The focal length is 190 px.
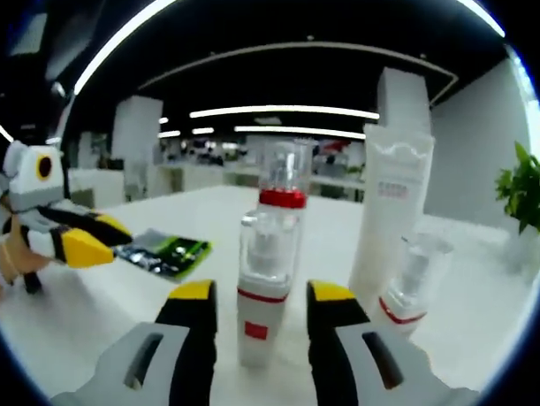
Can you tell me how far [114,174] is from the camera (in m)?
1.43

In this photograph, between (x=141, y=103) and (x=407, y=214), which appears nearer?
(x=407, y=214)

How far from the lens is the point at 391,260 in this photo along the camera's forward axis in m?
0.11

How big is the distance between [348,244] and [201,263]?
28.9 centimetres

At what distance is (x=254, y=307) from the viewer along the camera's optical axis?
3.48 inches

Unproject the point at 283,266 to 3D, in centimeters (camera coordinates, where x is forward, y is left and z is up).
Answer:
(8.9, -0.7, -3.1)

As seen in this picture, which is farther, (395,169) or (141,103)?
(141,103)

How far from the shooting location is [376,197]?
0.390 feet

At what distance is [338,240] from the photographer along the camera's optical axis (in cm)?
38.6

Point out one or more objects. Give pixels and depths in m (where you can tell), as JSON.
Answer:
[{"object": "tall white tube", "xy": [391, 210], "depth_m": 0.111}, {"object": "short red-banded bottle", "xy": [268, 280], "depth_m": 0.087}, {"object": "white table", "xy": [89, 316]}, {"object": "small clear-capped bottle", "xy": [409, 285]}, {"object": "taller pump bottle", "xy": [283, 178], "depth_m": 0.133}]

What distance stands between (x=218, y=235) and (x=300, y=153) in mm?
284

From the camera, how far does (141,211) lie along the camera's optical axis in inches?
17.62

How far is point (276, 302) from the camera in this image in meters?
0.09

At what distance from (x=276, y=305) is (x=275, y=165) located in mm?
95

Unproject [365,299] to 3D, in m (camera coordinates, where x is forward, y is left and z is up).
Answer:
(0.127, -0.080, -0.080)

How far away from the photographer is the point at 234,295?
19.5 cm

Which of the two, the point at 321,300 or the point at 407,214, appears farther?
the point at 407,214

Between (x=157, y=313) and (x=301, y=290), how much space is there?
171 millimetres
